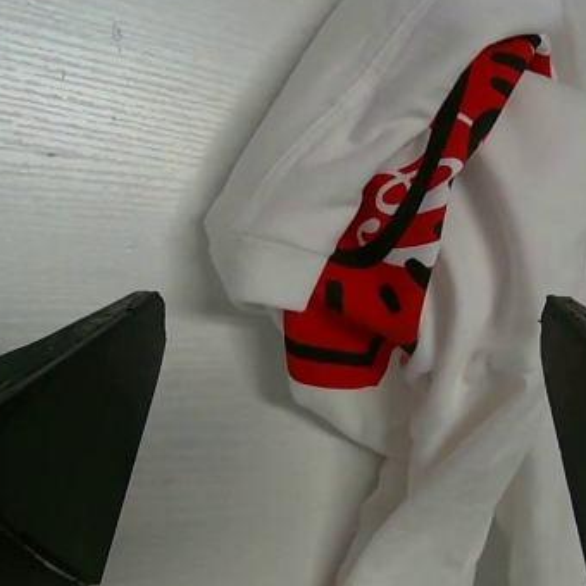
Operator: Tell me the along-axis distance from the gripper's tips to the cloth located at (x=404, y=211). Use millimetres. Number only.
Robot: 71
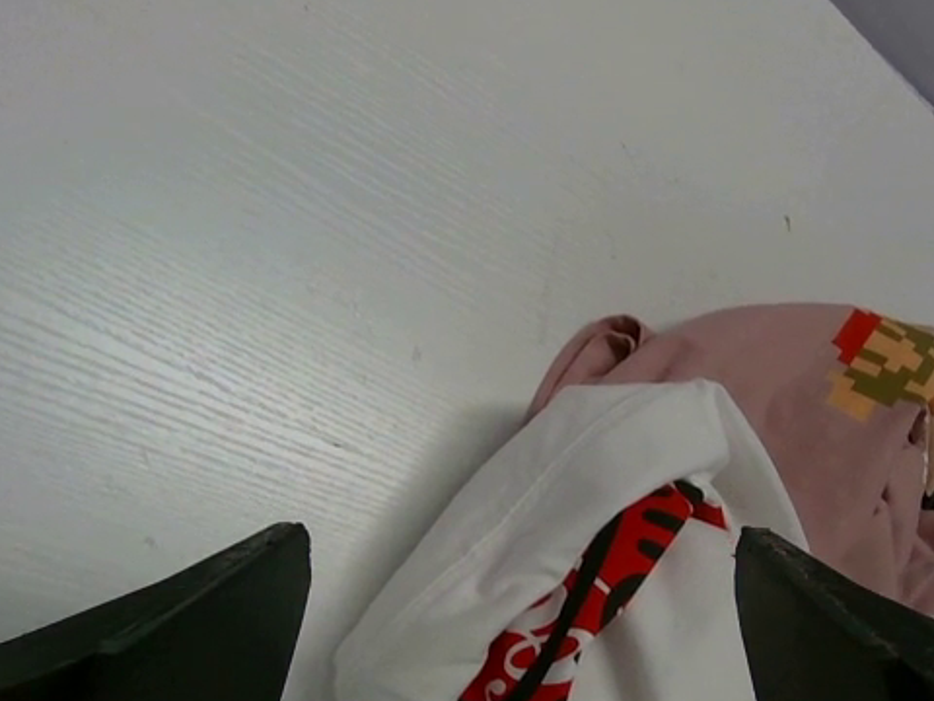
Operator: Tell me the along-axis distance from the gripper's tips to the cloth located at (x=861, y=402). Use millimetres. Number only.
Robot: 177
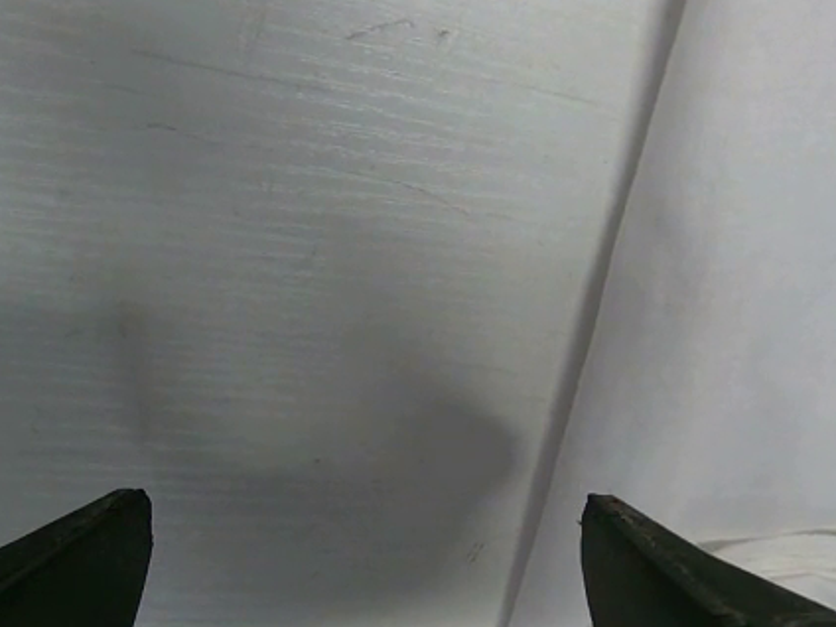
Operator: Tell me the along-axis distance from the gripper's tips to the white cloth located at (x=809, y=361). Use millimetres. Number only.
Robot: 37
